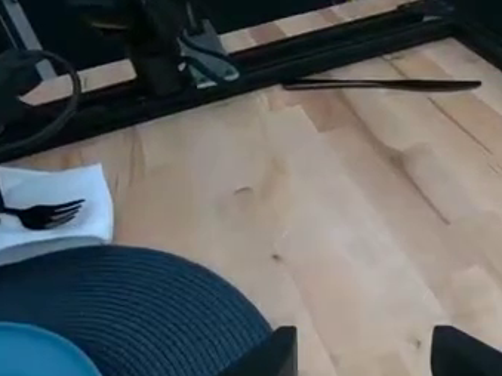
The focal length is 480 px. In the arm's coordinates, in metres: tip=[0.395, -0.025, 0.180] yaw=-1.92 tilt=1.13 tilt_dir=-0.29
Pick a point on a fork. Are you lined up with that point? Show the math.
Fork: at (27, 213)
Where the gripper would land if it went straight down: below the image
Error right in the image ≈ -0.306 m
Error up in the image ≈ 0.275 m
Image right, in the arm's axes = (cos(yaw), sin(yaw)) = (cos(-1.92), sin(-1.92)) = (-0.342, -0.940)
Image up, in the arm's axes = (-sin(yaw), cos(yaw)) = (0.940, -0.342)
Move = error right * image right + error up * image up = -0.306 * (-0.342, -0.940) + 0.275 * (0.940, -0.342) = (0.363, 0.194) m
New position = tip + move = (0.395, -0.025) + (0.363, 0.194) = (0.758, 0.169) m
Length of the move = sqrt(0.363^2 + 0.194^2) = 0.412 m
Lined up (within 0.02 m)? 0.412 >= 0.02, so no
